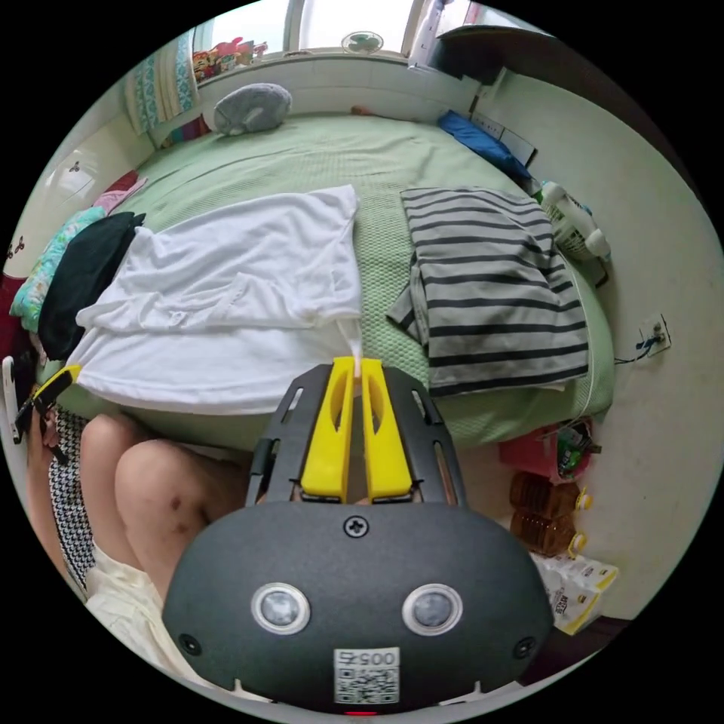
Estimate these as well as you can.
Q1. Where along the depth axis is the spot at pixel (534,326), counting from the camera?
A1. Looking through the camera, the spot at pixel (534,326) is about 22.6 centimeters away.

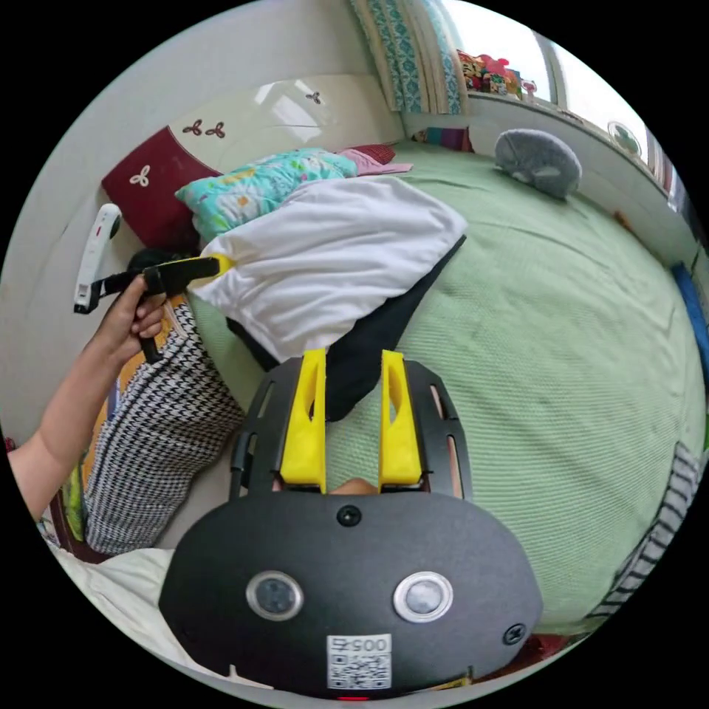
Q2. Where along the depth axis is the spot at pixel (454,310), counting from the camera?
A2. Looking through the camera, the spot at pixel (454,310) is about 30.4 centimeters away.

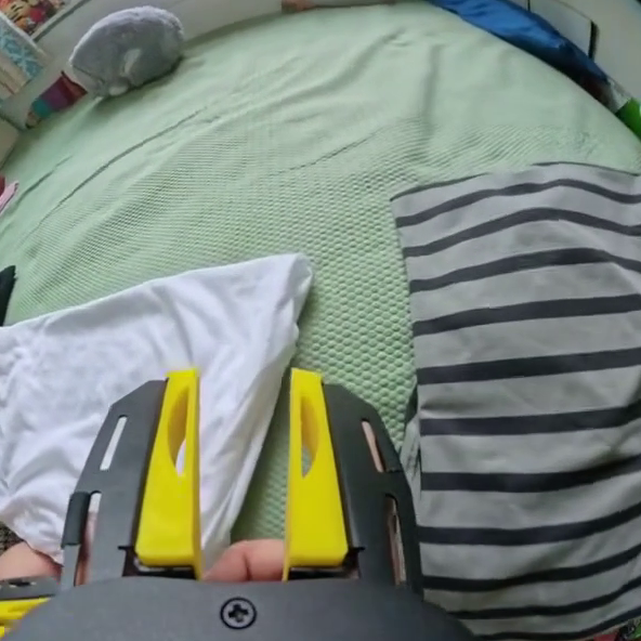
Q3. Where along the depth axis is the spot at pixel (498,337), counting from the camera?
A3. Looking through the camera, the spot at pixel (498,337) is about 18.7 centimeters away.

